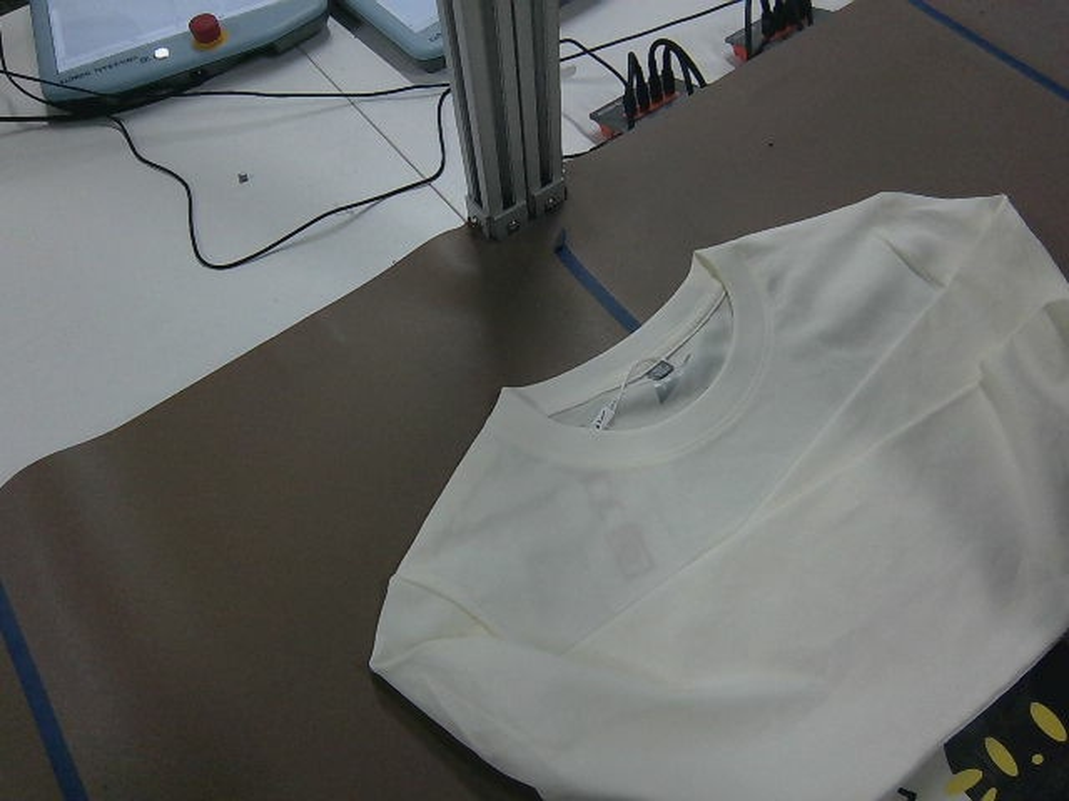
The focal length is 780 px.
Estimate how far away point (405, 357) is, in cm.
50.1
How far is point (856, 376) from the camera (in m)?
0.478
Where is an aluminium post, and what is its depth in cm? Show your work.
Position in the image: (501, 115)
Edges: (456, 119), (560, 115)
Apparent size = sqrt((560 - 456)**2 + (119 - 115)**2) = 104 px
Physical size ~ 6.7 cm
Distance = focal length * physical size / apparent size = 780 * 6.7 / 104 = 50.2 cm
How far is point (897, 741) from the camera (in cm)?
36.9
